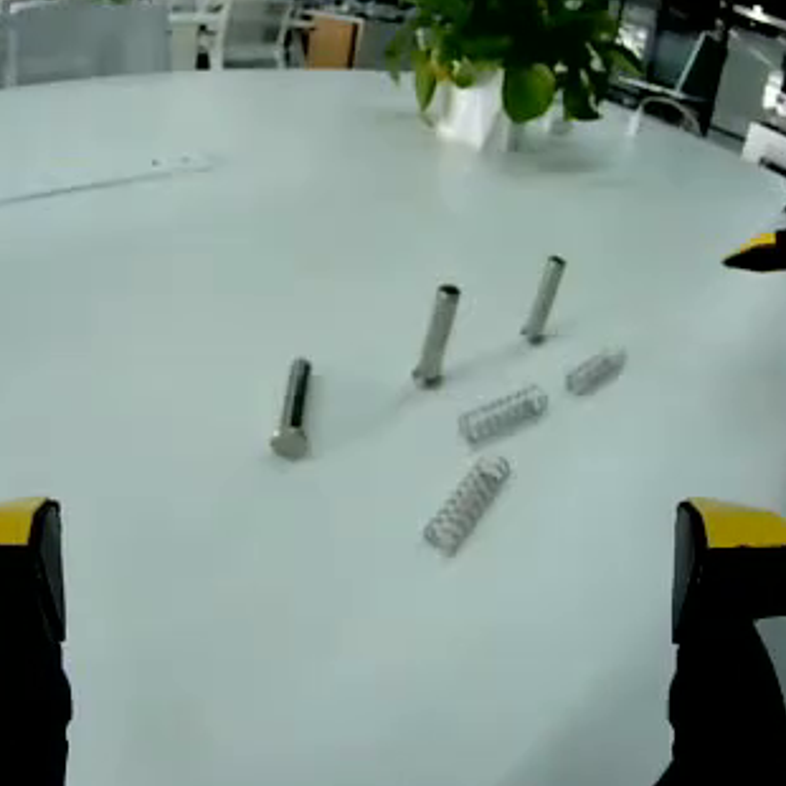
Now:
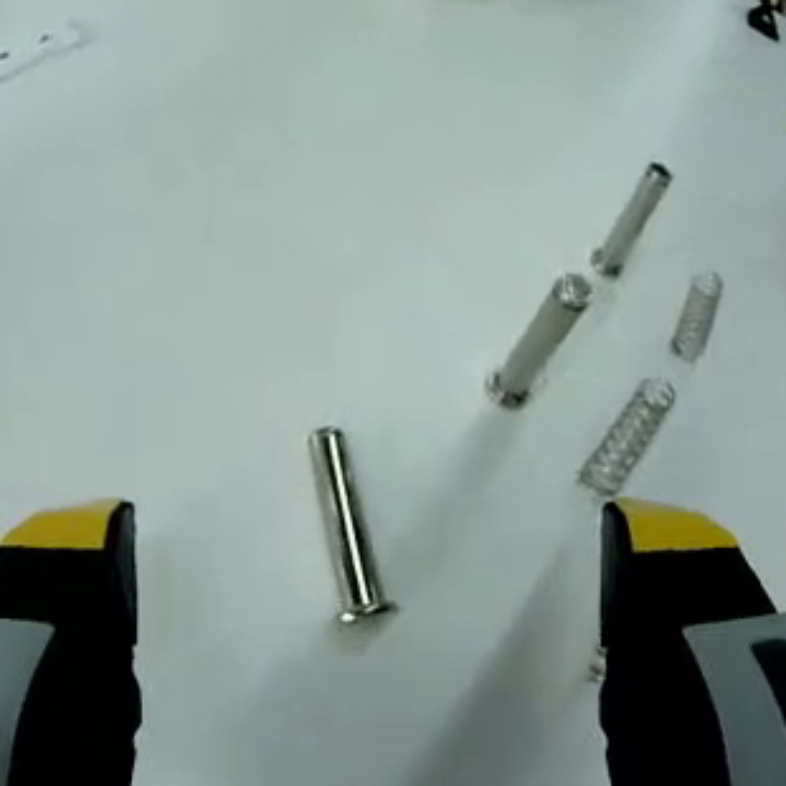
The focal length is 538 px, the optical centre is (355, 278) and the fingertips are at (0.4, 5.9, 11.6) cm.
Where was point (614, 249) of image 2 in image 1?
[535, 324]
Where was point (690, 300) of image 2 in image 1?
[590, 360]
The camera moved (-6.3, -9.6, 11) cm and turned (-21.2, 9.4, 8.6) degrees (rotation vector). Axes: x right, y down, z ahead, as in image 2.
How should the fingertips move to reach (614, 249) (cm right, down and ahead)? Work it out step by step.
Match in image 1: (535, 324)
Lens distortion: too large to triangulate
Depth by eye ~ 22.0 cm
Right of the camera ~ 11.6 cm
Down from the camera ~ -1.3 cm
From the fingertips = (right, down, depth) - fingertips = (11.6, -1.3, 22.0) - (0.4, 5.9, 11.6) = (11.2, -7.2, 10.4) cm
If I closed now, would that point be between the fingertips? no
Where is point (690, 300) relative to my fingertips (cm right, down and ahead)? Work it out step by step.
Match in image 1: (590, 360)
Lens distortion: too large to triangulate
Depth by eye ~ 21.5 cm
Right of the camera ~ 15.6 cm
Down from the camera ~ 1.0 cm
From the fingertips = (right, down, depth) - fingertips = (15.6, 1.0, 21.5) - (0.4, 5.9, 11.6) = (15.2, -4.9, 9.9) cm
If I closed now, would that point be between the fingertips? no
